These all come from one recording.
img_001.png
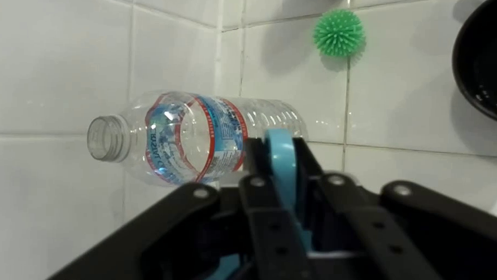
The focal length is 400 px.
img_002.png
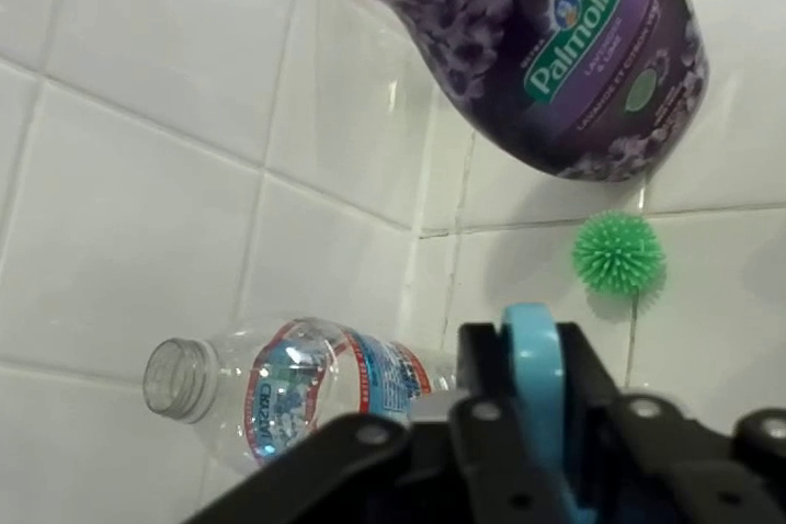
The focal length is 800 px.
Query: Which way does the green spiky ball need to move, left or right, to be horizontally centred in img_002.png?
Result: left
